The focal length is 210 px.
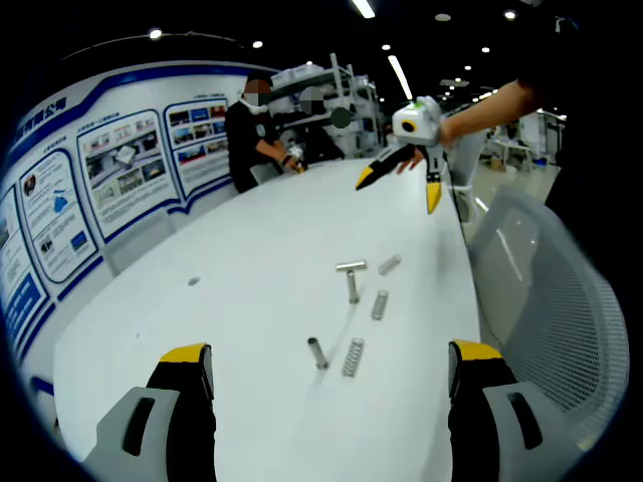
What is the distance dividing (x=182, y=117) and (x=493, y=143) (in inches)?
238.20

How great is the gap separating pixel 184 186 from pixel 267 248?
2018 mm

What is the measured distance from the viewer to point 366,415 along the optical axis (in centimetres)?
17.3

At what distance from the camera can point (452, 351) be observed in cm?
8.9

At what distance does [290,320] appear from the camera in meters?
0.317

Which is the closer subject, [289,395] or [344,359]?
[289,395]

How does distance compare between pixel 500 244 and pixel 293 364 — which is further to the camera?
pixel 500 244

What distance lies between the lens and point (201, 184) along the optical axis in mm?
2054

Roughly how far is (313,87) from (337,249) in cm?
313.9

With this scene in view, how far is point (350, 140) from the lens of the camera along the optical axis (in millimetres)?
2305

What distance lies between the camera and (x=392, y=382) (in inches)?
7.99

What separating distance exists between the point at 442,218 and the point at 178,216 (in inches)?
91.71

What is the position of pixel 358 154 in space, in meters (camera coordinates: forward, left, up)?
(2.515, -0.391, 1.172)

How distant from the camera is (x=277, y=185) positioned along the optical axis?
1.274m

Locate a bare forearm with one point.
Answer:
[491,101]

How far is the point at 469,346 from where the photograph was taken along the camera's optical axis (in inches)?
3.27

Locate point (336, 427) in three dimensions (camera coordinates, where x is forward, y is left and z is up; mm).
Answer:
(166, -9, -193)

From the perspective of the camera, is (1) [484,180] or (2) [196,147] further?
(1) [484,180]
